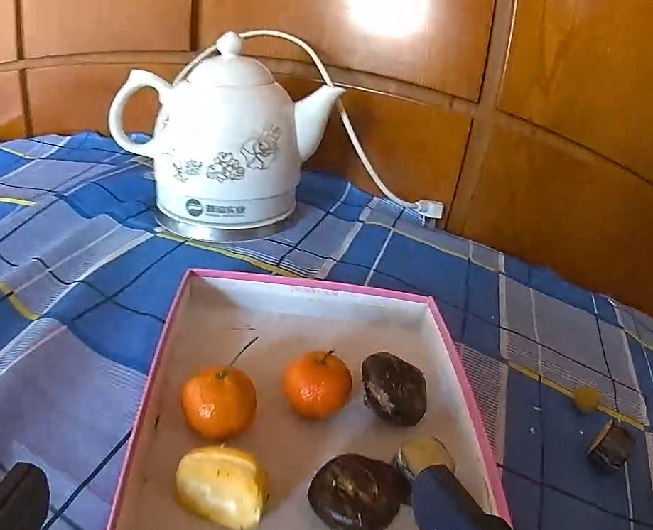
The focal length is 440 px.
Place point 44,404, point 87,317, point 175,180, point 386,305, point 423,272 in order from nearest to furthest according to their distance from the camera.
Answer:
point 44,404
point 87,317
point 386,305
point 175,180
point 423,272

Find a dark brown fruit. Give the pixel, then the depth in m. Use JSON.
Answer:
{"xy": [395, 389], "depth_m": 0.244}

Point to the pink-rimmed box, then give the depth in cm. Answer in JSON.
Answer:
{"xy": [305, 288], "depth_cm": 32.1}

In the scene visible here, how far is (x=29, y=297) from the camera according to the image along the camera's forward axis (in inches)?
11.37

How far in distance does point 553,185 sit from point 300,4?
37.6 centimetres

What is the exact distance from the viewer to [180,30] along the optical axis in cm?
53.5

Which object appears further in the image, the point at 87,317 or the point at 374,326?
the point at 374,326

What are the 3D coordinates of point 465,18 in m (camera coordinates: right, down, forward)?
(0.177, -0.292, 0.440)

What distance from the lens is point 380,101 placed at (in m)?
0.519

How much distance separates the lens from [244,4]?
499mm

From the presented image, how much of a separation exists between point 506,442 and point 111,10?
2.398 feet

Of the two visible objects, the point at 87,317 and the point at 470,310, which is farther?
the point at 470,310

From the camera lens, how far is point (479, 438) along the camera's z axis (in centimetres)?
22.7

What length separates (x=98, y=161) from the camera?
1.893ft

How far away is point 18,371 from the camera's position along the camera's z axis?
215 mm

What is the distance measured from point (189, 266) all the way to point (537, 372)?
12.59 inches

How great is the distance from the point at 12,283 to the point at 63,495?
0.668 ft

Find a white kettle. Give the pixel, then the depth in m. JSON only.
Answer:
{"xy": [224, 142], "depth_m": 0.374}

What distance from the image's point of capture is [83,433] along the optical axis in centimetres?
20.4

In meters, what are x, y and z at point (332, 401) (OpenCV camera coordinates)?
(0.005, 0.075, 0.235)
